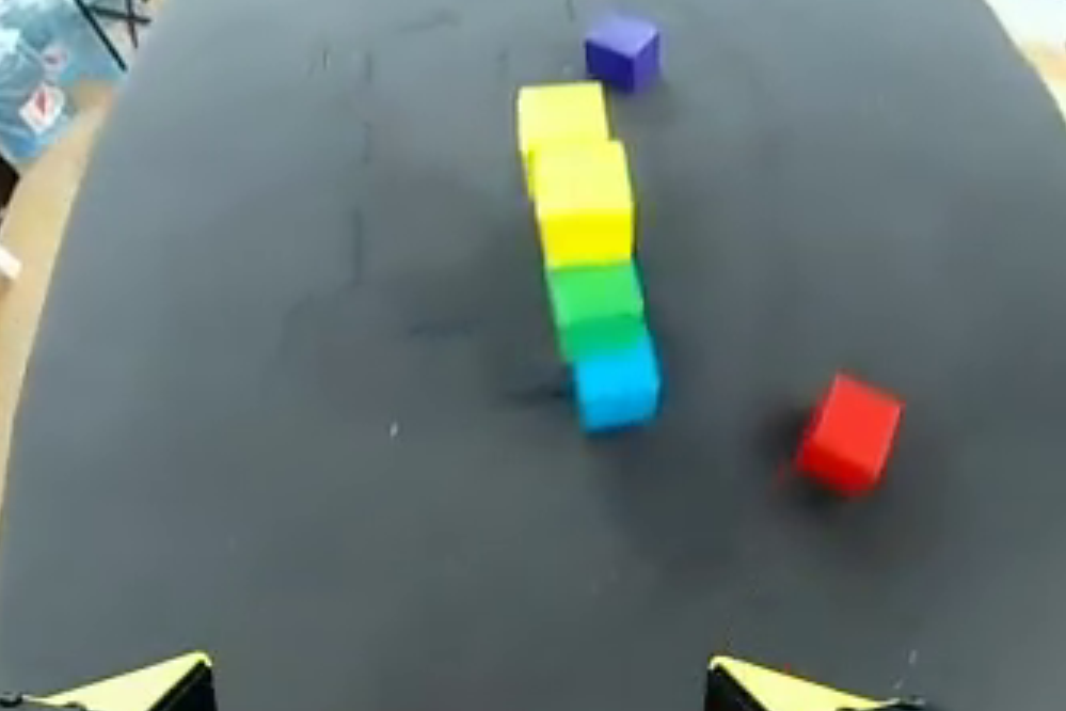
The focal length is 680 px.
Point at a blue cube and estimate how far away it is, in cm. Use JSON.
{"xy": [613, 382], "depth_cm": 24.5}
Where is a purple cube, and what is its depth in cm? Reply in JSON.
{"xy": [622, 52], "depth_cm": 30.7}
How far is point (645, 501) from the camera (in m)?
0.258
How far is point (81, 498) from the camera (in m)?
0.313
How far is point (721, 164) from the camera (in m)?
0.305
